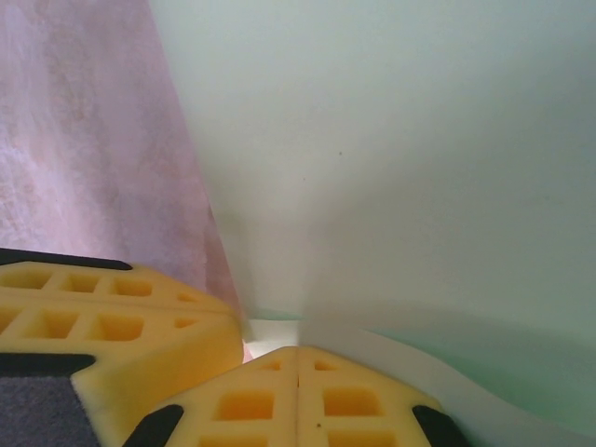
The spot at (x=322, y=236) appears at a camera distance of 8cm.
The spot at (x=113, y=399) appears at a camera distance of 6cm.
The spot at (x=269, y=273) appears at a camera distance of 9cm.
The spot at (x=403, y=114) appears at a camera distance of 6cm.
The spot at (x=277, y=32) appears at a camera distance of 7cm.
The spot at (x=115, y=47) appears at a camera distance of 11cm.
